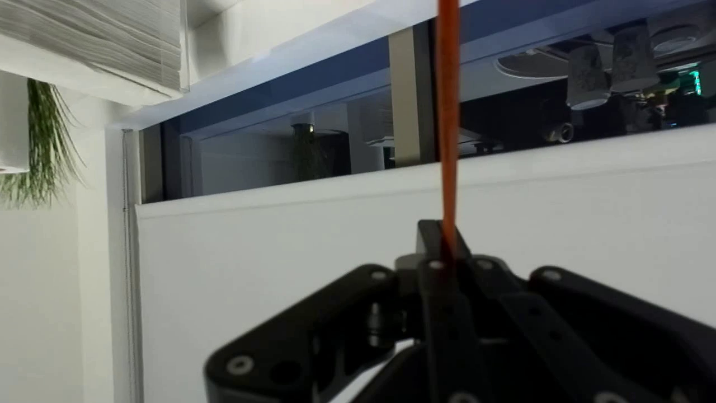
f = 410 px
- What's the distance from my viewpoint to pixel (82, 113) in centimeters?
- Somewhere near 110.1 centimetres.
- I want to know how far pixel (106, 321) is from the camera. (Unit: centimeters)
- 111.2 centimetres.
- is pixel (211, 155) more distant from the lens than pixel (64, 256)
- Yes.
- Could you work out the distance between pixel (184, 157) and pixel (302, 323) in centimeters?
- I get 131.2 centimetres.
- How far into the scene is pixel (250, 97), counting from the camera in centimeters?
- Roughly 102.2 centimetres.
- How far away does pixel (302, 323) sit from the point where this was shot in centimeters?
- It's about 9.8 centimetres away.
